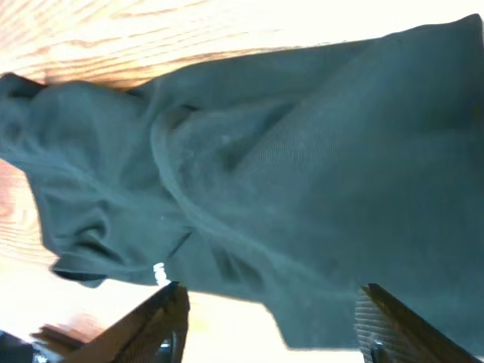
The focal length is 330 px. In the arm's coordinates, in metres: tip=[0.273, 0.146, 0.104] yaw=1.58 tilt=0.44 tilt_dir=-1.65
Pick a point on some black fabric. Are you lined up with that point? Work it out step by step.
Black fabric: pixel (295, 171)
Spot straight below the gripper: (347, 187)
Offset right in the image ≈ -0.026 m
Offset up in the image ≈ 0.007 m
Image right, in the arm's axes = (cos(yaw), sin(yaw)) = (cos(1.58), sin(1.58)) = (-0.009, 1.000)
Image up, in the arm's axes = (-sin(yaw), cos(yaw)) = (-1.000, -0.009)
Move = offset right · image right + offset up · image up = -0.026 · (-0.009, 1.000) + 0.007 · (-1.000, -0.009) = (-0.007, -0.026) m
Target = tip + move = (0.273, 0.146) + (-0.007, -0.026) = (0.266, 0.120) m
Length of the move = √((-0.007)² + (-0.026)²) = 0.027 m
Lined up (within 0.02 m)? 0.027 ≥ 0.02, so no
